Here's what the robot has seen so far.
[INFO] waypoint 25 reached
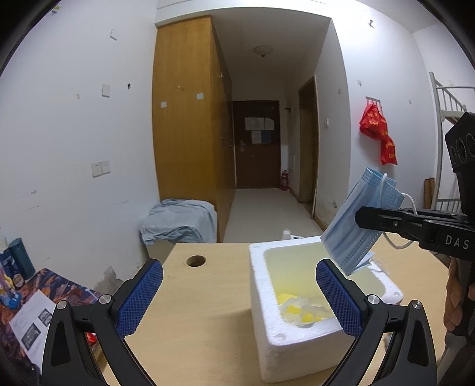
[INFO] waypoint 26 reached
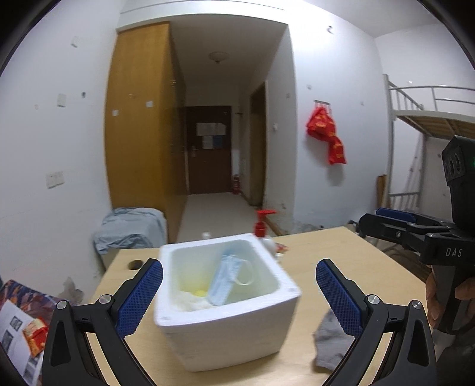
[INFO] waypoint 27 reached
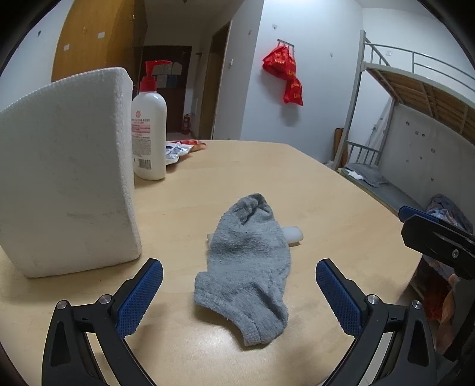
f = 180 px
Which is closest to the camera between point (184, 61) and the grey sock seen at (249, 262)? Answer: the grey sock seen at (249, 262)
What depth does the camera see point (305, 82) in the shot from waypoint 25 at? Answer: ~2.21 metres
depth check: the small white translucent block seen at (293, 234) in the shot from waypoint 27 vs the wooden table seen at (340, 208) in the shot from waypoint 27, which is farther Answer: the wooden table
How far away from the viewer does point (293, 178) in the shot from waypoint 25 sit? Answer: ~3.53 metres
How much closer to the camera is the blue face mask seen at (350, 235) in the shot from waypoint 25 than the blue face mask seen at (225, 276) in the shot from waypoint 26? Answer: 0.15 metres
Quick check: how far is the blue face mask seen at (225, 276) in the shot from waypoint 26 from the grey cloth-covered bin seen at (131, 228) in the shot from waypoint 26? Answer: ~1.27 metres
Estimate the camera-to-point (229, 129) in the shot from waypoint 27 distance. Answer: ~1.84 metres
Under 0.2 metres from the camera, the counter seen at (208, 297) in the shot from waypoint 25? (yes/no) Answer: no
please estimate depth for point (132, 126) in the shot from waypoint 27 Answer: ~0.23 metres
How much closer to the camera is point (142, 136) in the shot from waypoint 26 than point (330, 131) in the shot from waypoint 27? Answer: 0.61 metres
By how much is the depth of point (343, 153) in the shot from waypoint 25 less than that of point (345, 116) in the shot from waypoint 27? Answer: 0.41 metres
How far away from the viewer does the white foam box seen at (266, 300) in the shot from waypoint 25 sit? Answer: ~0.18 metres
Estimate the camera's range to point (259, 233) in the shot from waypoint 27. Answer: ~0.19 metres
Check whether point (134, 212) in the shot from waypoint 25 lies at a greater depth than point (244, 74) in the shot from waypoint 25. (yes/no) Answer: no
